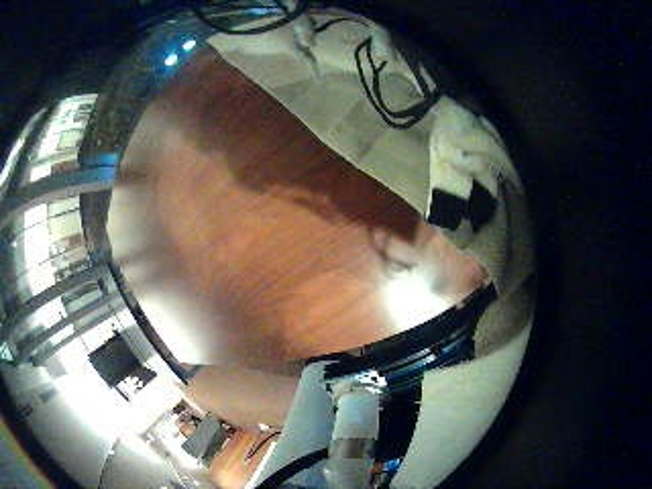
farther target (the spot at x=235, y=384, the spot at x=349, y=231)	spot at x=235, y=384
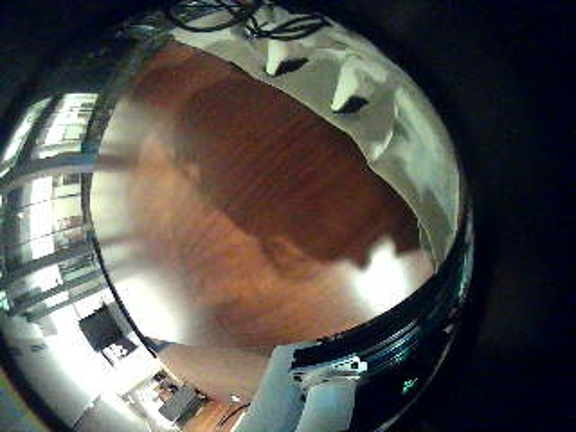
farther target (the spot at x=299, y=188, the spot at x=231, y=218)	spot at x=231, y=218
